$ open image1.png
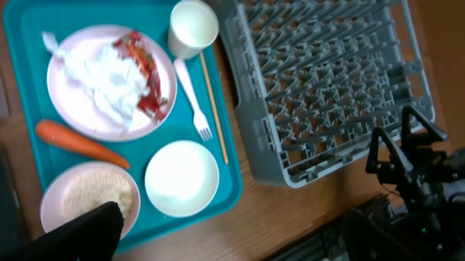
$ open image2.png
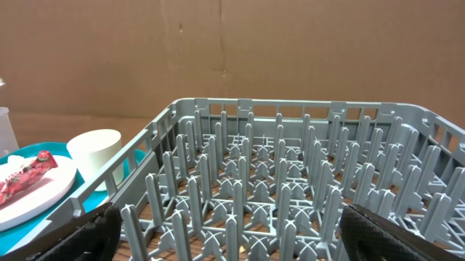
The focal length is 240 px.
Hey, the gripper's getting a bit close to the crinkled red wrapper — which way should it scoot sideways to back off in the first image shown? right
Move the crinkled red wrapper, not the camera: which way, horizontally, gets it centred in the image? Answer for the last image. right
